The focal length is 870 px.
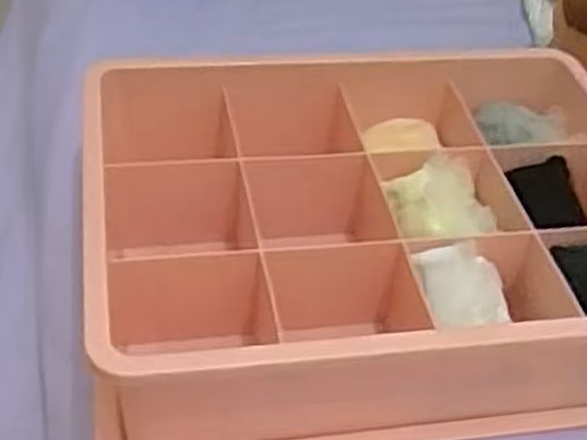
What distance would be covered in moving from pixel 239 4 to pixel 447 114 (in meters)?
0.24

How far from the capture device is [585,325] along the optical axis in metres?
0.36

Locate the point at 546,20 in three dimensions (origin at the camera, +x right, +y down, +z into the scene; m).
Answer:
(0.209, -0.165, 0.713)

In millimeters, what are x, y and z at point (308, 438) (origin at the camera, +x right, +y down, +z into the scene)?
(7, 99, 394)

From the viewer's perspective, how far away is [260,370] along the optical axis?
0.34 m

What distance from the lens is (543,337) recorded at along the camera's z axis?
0.36 meters

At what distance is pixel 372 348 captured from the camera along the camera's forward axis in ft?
1.14

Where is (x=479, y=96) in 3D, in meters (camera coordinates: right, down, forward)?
(0.118, -0.078, 0.548)

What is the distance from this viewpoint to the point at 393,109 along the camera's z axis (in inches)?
21.37

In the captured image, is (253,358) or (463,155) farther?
(463,155)

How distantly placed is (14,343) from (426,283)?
24.6 cm

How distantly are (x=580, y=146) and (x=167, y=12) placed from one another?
0.38m

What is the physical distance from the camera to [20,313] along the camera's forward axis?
0.52 m

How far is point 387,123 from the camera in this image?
1.778 ft

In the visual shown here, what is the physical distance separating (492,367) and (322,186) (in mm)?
140

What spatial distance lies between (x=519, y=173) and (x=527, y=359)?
153 millimetres

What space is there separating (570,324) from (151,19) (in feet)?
1.59

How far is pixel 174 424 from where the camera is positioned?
0.39m

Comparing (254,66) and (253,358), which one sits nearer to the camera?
(253,358)

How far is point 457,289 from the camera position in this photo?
16.39 inches
